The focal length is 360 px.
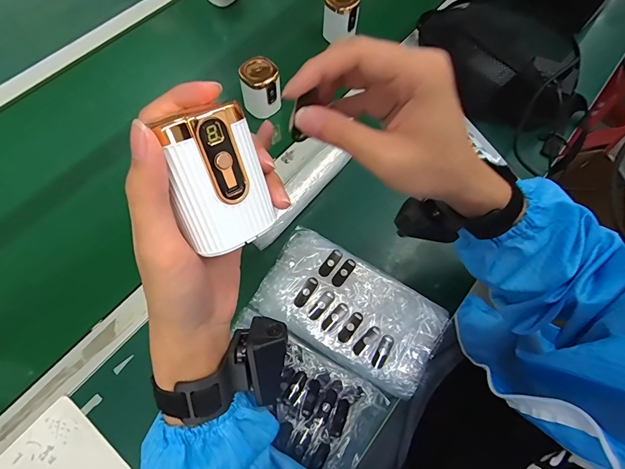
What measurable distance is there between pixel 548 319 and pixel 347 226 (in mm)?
256

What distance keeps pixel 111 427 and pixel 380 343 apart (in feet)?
1.050

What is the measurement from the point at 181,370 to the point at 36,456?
302mm

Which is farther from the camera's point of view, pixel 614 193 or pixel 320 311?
pixel 614 193

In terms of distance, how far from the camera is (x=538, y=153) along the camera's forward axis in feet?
1.900

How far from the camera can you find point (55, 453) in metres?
0.390

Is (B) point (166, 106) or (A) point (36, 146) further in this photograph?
(A) point (36, 146)

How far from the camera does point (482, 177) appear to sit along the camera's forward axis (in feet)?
0.836

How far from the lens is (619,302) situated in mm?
305

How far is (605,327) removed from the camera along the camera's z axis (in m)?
0.299

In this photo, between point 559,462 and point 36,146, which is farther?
point 36,146

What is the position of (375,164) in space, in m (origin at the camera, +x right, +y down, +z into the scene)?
(0.041, -0.045, 0.233)

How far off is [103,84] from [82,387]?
0.595 m

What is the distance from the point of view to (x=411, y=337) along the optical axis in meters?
0.428

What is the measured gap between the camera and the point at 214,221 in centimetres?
18.7

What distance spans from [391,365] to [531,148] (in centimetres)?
42.8

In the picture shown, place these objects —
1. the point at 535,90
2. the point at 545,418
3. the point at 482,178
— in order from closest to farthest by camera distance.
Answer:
the point at 482,178, the point at 545,418, the point at 535,90

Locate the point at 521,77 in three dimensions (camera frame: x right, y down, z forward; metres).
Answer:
(0.314, -0.235, 0.538)

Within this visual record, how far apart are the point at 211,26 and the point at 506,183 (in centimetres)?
71.3

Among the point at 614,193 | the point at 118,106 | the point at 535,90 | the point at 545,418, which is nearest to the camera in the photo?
the point at 545,418

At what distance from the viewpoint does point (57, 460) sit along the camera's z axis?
0.389 m

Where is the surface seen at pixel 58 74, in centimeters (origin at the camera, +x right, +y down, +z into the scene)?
(-48.2, -30.4, 68.0)

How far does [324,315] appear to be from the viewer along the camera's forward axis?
43.5 cm
